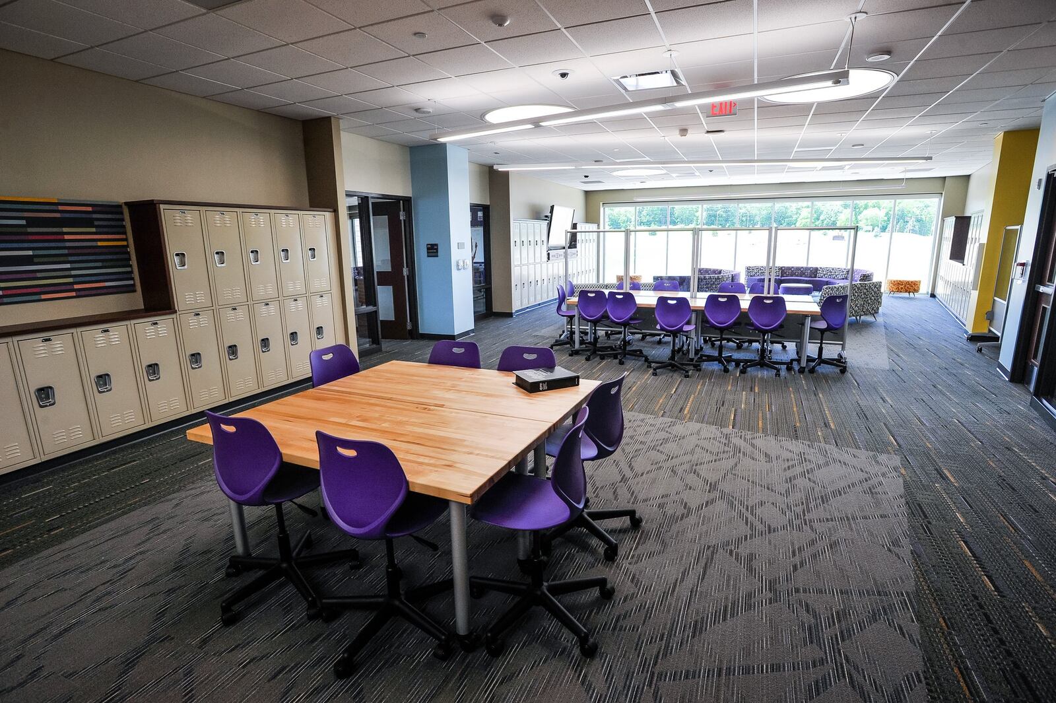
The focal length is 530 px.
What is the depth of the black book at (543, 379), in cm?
295.3
